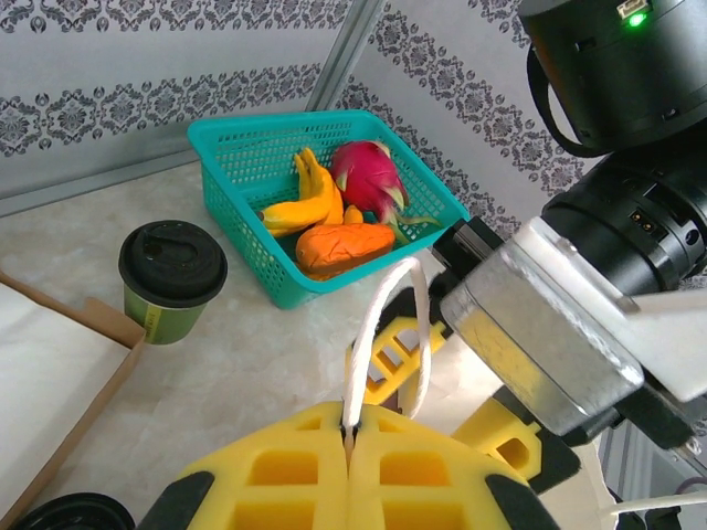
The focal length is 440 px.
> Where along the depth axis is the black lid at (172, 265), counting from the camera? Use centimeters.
Approximately 35.8cm
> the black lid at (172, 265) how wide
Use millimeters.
Approximately 86mm
